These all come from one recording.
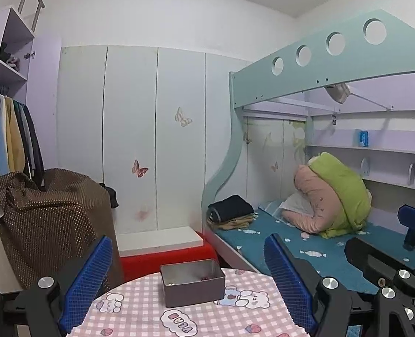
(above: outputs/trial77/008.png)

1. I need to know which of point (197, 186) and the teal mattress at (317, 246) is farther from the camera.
Point (197, 186) is the more distant one.
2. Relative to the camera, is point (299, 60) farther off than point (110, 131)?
No
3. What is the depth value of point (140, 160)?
Point (140, 160) sits about 1.67 m away.
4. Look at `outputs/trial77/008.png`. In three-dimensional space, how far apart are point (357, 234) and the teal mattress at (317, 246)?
approx 0.42 m
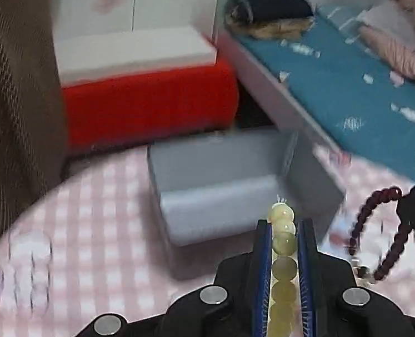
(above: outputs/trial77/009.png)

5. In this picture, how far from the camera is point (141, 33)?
Somewhere near 1.37 m.
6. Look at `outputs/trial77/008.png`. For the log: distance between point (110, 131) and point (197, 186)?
They're about 0.82 m apart.
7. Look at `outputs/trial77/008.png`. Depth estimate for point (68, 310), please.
0.06 m, roughly.
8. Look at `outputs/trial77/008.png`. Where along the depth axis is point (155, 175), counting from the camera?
The camera is 1.73 m from point (155, 175).
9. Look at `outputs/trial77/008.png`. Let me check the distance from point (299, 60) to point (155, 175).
I get 1.30 m.
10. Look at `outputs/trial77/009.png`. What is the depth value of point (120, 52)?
Looks like 1.24 m.
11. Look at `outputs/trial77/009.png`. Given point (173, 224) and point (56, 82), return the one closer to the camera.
The closer one is point (173, 224).
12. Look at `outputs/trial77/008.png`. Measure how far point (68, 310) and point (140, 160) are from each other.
Estimated: 1.68 m.
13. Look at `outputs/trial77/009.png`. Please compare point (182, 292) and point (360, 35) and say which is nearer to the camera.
Point (182, 292) is the nearer one.
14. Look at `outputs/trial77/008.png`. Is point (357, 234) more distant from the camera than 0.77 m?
Yes
